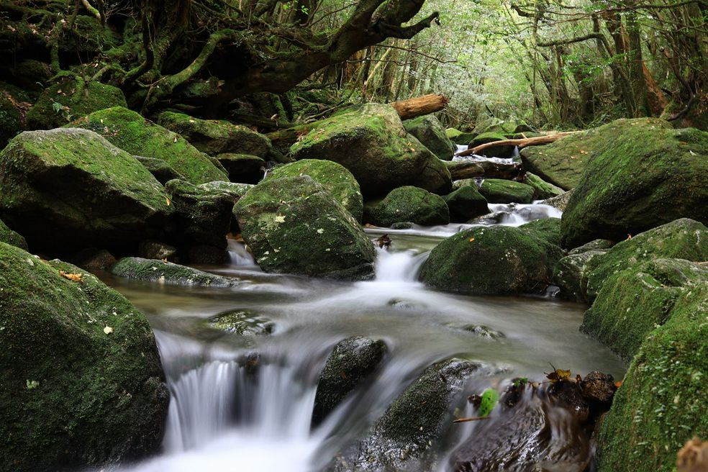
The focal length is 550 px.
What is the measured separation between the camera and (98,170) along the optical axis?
589 cm

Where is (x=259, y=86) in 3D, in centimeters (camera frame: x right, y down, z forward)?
(-210, -331, 1226)

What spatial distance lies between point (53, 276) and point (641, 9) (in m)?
8.40

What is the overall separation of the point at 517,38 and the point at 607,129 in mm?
5210

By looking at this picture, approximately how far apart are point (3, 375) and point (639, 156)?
596 centimetres

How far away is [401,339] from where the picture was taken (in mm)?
4008

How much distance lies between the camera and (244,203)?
21.7 feet

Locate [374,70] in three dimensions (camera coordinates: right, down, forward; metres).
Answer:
(0.77, -6.22, 20.86)

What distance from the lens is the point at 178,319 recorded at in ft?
14.0

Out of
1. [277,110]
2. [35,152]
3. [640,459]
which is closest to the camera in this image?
[640,459]

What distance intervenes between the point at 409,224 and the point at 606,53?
11.8 meters

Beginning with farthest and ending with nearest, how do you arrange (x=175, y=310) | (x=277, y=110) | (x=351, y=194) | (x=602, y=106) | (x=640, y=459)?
1. (x=602, y=106)
2. (x=277, y=110)
3. (x=351, y=194)
4. (x=175, y=310)
5. (x=640, y=459)

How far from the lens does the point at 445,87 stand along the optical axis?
98.8 ft

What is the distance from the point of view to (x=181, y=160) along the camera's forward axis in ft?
28.3

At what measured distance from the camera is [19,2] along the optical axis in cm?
1029

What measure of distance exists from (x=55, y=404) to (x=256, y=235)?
3.94m

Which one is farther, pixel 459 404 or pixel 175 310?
pixel 175 310

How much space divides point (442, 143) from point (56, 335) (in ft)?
47.9

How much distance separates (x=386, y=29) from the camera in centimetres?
1093

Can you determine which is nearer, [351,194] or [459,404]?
[459,404]

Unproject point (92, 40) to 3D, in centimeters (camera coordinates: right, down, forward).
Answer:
(-532, -397, 1125)

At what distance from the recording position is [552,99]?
25906 millimetres

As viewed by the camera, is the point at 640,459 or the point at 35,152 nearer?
the point at 640,459
